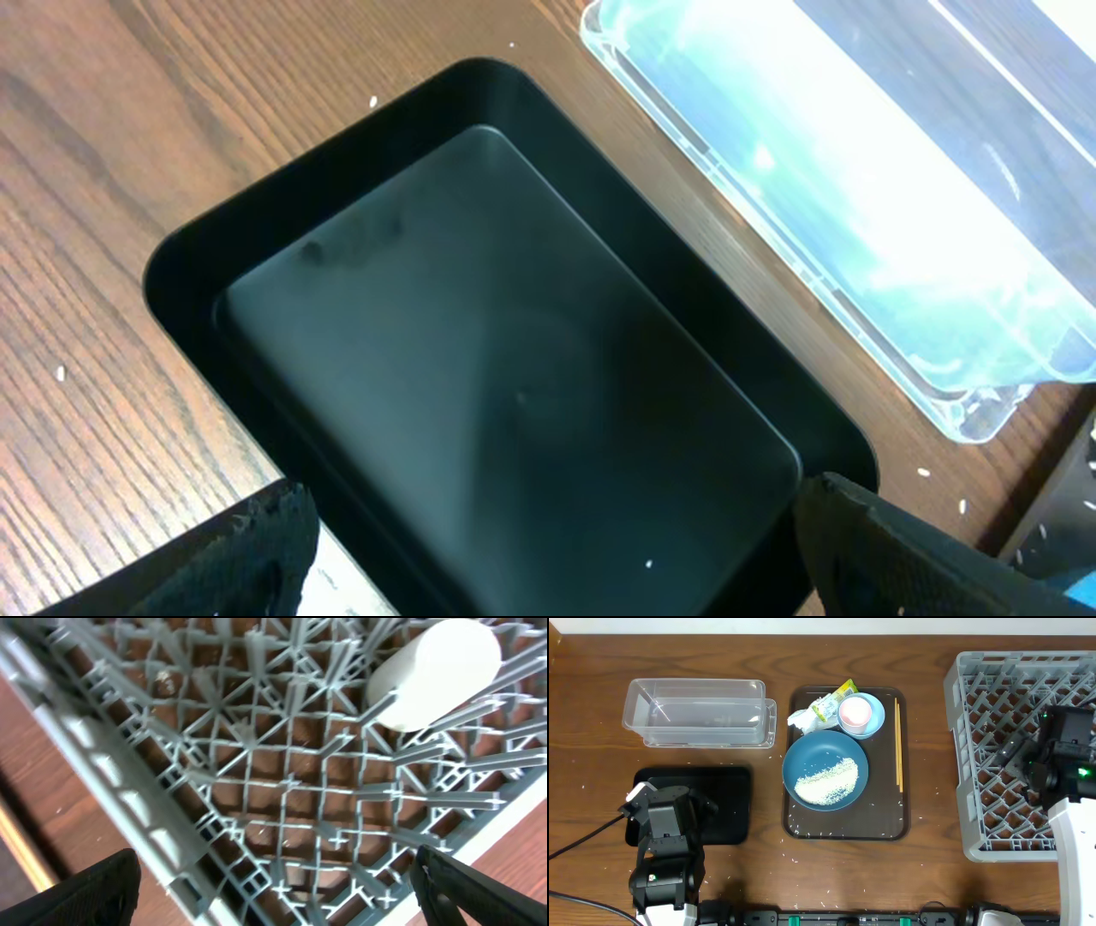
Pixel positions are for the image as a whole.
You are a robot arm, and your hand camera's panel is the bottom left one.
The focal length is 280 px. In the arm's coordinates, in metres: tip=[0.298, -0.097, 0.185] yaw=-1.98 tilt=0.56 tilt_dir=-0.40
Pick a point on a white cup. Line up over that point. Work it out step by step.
White cup: pixel (436, 672)
Where the gripper would land: (272, 829)
Offset right in the image ~ 0.113 m
Offset up in the image ~ 0.117 m
Image right, in the arm's axes = (cos(yaw), sin(yaw)) = (cos(-1.98), sin(-1.98)) = (-0.398, -0.917)
Image up, in the arm's axes = (-sin(yaw), cos(yaw)) = (0.917, -0.398)
Move = offset right * image right + offset up * image up = 0.113 * (-0.398, -0.917) + 0.117 * (0.917, -0.398) = (0.062, -0.150) m
Target = tip + move = (0.298, -0.097) + (0.062, -0.150) = (0.360, -0.247) m
Length of the move = sqrt(0.062**2 + (-0.150)**2) = 0.162 m
Already lined up (within 0.02 m)? 0.162 >= 0.02, so no
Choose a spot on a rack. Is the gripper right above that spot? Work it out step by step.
Rack: pixel (282, 781)
Where the gripper would land: (272, 829)
Offset right in the image ~ 0.010 m
Offset up in the image ~ 0.050 m
Image right, in the arm's axes = (cos(yaw), sin(yaw)) = (cos(-1.98), sin(-1.98)) = (-0.398, -0.917)
Image up, in the arm's axes = (-sin(yaw), cos(yaw)) = (0.917, -0.398)
Move = offset right * image right + offset up * image up = 0.010 * (-0.398, -0.917) + 0.050 * (0.917, -0.398) = (0.042, -0.029) m
Target = tip + move = (0.298, -0.097) + (0.042, -0.029) = (0.340, -0.126) m
Length of the move = sqrt(0.042**2 + (-0.029)**2) = 0.051 m
Lined up (within 0.02 m)? 0.051 >= 0.02, so no
